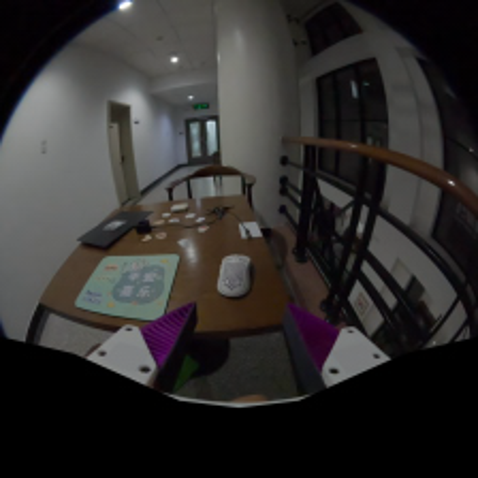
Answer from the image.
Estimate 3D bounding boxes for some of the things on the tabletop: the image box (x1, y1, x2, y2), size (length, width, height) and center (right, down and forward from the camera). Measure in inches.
white computer mouse: [218, 254, 252, 297], [3.5, 2.4, 1.4], [-0.2, 3.0, 15.0] in

